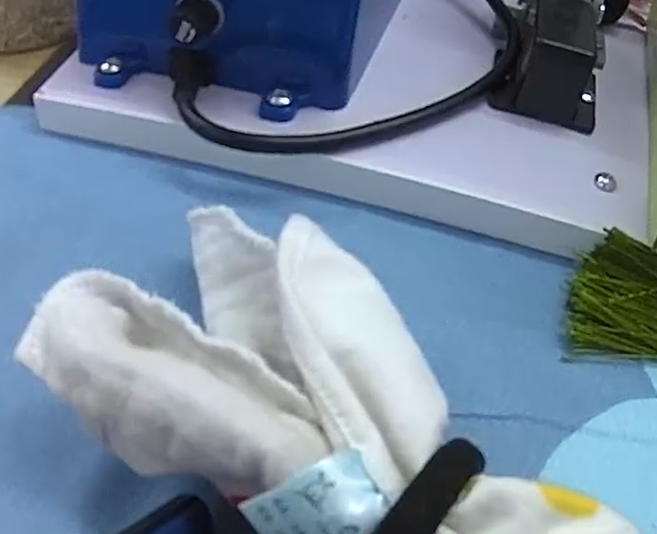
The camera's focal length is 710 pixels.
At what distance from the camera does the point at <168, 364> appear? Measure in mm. approx. 134 millimeters
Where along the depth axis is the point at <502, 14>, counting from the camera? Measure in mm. approx. 264 millimeters
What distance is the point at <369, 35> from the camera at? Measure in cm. approx. 23.9 centimeters
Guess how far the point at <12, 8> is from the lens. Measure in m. approx. 0.268 meters
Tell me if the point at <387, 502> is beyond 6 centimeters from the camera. yes
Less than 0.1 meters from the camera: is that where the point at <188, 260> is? no
